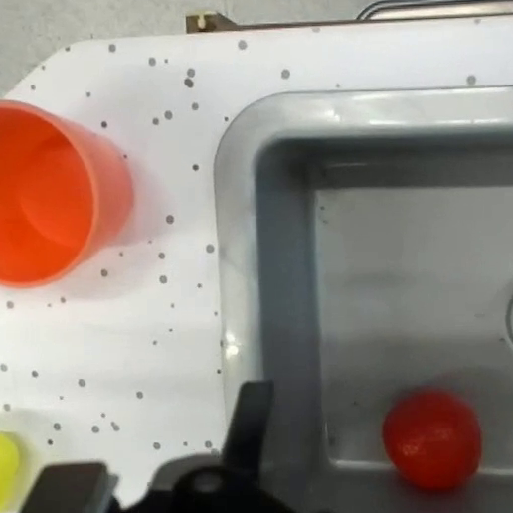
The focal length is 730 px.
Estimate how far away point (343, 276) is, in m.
0.32
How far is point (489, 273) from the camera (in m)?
0.31
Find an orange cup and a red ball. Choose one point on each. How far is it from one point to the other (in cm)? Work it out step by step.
Orange cup: pixel (29, 185), depth ≈ 25.8 cm
Red ball: pixel (430, 433), depth ≈ 29.4 cm
Difference across the image ≈ 17.3 cm
Depth difference = 29.4 - 25.8 = 3.6 cm
Total distance = sqrt(difference across the image^2 + depth difference^2) = sqrt(17.3^2 + 3.6^2) = 17.7 cm
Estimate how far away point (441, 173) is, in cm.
30.2
